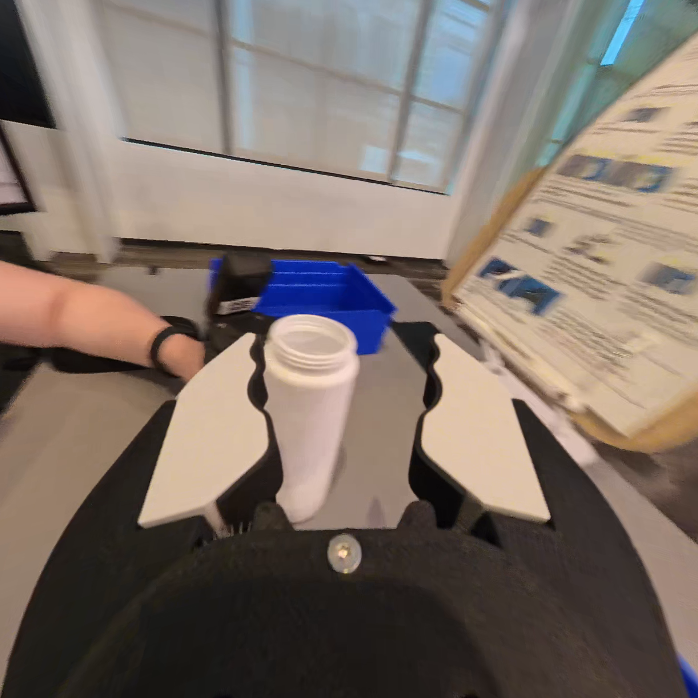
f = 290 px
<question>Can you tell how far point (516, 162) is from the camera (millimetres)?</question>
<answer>2966</answer>
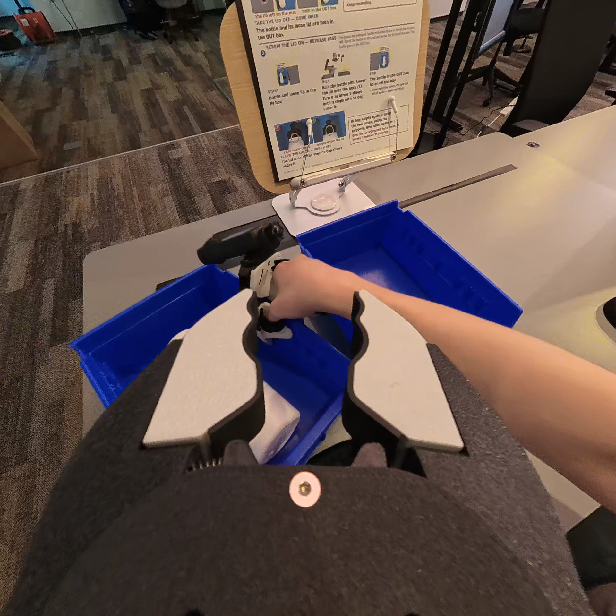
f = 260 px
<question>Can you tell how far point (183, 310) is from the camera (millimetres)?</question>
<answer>420</answer>
